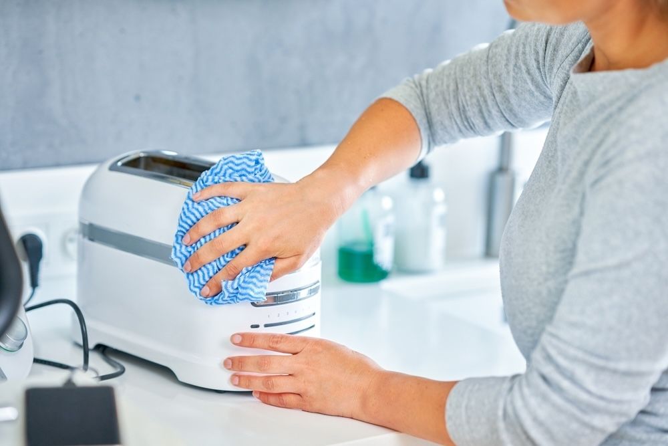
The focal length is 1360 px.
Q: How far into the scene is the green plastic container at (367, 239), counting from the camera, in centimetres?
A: About 194.5 centimetres from the camera.
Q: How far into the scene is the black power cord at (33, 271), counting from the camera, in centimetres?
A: About 173.1 centimetres from the camera.
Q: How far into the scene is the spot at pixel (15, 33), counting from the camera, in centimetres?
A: About 172.6 centimetres from the camera.
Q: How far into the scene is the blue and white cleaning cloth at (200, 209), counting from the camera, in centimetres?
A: About 146.0 centimetres from the camera.
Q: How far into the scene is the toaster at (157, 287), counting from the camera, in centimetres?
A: About 151.7 centimetres from the camera.
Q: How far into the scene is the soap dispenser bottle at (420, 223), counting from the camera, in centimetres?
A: About 198.8 centimetres from the camera.
